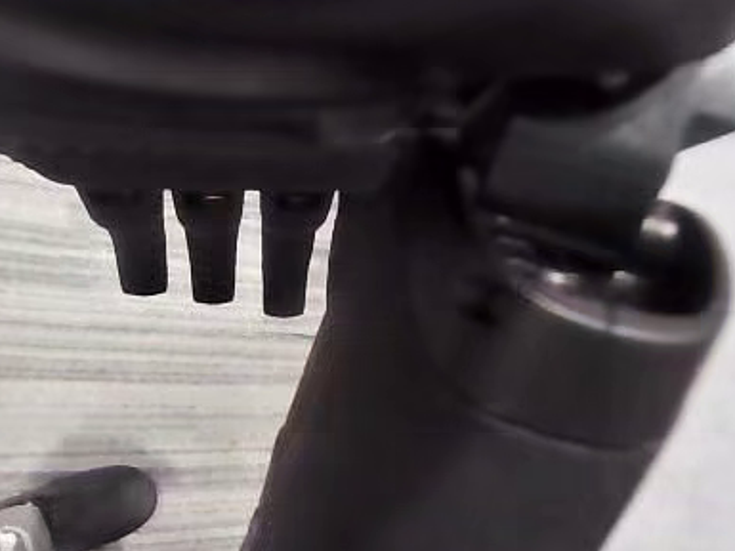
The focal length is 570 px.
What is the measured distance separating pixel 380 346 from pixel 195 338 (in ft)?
1.95

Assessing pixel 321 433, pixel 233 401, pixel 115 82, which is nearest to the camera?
pixel 115 82

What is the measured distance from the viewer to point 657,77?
0.06 m

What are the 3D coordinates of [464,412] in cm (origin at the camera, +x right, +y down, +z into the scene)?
(1.0, 1.5, 6.4)

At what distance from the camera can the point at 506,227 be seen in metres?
0.06

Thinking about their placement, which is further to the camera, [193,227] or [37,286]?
[37,286]

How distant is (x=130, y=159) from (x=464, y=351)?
0.04m

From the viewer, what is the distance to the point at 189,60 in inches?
2.04

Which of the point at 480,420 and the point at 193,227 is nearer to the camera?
the point at 480,420

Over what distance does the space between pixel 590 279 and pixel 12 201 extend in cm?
63.0

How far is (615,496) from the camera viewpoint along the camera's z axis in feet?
0.23

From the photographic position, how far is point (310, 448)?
75 millimetres

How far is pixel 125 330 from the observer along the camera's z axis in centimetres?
58.3

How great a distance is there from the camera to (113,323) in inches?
22.76

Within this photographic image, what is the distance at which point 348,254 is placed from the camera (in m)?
0.07

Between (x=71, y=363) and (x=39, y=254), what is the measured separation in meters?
0.12

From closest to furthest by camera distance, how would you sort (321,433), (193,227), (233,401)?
1. (321,433)
2. (193,227)
3. (233,401)

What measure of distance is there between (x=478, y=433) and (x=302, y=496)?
27mm

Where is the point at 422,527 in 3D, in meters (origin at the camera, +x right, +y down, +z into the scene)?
(0.007, 0.031, 0.071)

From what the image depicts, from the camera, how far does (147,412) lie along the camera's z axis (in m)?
0.58

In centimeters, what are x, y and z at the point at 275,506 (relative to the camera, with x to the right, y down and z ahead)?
(-1.4, 3.4, 8.3)

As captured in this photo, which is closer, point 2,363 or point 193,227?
point 193,227
